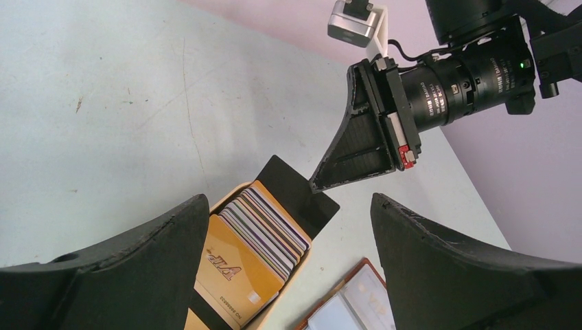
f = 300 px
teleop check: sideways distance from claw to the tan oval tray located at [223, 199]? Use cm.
Left by 6.4cm

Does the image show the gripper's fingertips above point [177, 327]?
Yes

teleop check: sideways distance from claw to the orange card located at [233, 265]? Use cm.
Left by 4.8cm

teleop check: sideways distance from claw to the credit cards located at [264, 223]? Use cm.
Left by 2.5cm

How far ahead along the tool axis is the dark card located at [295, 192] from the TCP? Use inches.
3.5in

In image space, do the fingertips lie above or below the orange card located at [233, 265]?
Above

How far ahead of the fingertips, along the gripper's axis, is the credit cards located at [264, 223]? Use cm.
5.8cm

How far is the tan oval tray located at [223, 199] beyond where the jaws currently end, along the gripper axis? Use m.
0.073m

